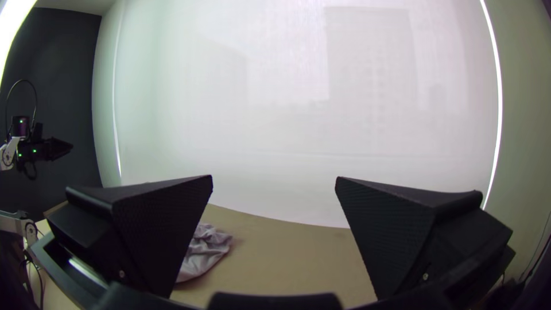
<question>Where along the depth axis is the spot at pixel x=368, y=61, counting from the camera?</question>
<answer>48.2 cm.</answer>
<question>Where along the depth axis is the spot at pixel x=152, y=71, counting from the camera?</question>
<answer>76.8 cm.</answer>
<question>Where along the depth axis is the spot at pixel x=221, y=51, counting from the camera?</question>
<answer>63.1 cm.</answer>
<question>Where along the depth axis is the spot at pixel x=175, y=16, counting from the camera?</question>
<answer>70.1 cm.</answer>
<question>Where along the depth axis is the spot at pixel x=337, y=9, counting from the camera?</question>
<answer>48.8 cm.</answer>
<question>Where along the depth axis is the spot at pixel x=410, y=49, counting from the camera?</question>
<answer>43.3 cm.</answer>
